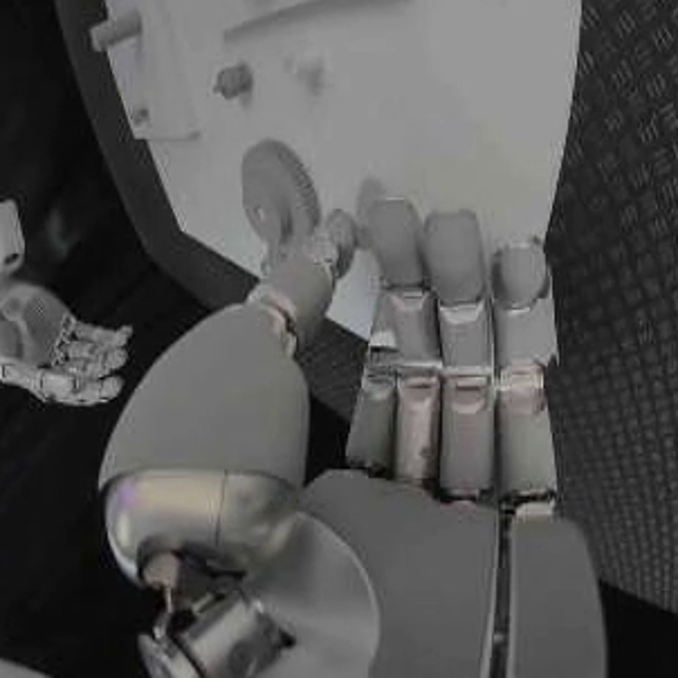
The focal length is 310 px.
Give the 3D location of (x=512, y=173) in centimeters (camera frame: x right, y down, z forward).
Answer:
(6.3, -4.6, 9.4)

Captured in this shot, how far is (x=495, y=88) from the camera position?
8.0 cm

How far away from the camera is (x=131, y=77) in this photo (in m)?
0.197

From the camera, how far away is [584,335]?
10.8 cm

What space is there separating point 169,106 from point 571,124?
0.839 feet

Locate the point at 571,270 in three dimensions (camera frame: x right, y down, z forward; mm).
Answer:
(91, -19, 99)

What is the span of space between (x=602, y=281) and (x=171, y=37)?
0.870 ft

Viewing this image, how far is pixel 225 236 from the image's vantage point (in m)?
0.278

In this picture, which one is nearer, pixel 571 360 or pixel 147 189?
pixel 571 360

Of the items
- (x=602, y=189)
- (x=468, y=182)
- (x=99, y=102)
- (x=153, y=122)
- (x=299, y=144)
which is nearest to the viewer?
(x=602, y=189)

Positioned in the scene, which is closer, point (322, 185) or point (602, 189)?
point (602, 189)

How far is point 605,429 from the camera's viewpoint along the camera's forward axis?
0.122 metres

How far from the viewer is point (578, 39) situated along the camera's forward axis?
5.5 cm

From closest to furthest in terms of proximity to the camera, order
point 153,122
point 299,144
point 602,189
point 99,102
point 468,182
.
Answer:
point 602,189, point 468,182, point 299,144, point 153,122, point 99,102

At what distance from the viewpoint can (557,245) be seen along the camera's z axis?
0.322 ft

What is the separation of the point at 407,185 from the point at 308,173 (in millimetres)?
59

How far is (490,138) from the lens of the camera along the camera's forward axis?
9.1 centimetres

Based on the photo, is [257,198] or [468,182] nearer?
[468,182]

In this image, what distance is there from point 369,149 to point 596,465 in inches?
7.38

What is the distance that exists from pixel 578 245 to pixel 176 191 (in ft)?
1.182

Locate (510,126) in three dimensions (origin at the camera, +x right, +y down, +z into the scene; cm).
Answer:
(5.9, -5.6, 8.4)

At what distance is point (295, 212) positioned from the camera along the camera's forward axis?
0.540ft

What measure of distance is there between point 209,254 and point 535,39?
1.157 ft
